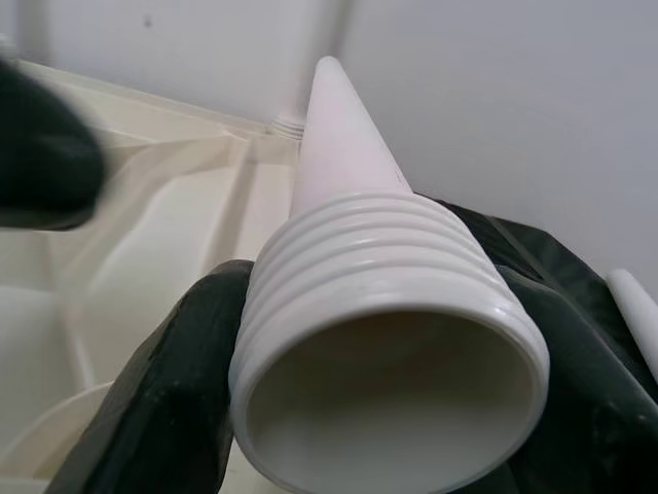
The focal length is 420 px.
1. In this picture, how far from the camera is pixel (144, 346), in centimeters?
about 6.0 centimeters
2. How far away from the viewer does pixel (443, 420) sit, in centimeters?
about 6.8 centimeters
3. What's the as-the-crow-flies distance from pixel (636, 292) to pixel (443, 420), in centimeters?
about 43.6 centimeters
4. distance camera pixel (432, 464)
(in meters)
about 0.066 meters
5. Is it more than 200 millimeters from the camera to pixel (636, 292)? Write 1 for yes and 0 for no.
1
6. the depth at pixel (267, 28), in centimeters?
about 49.2 centimeters
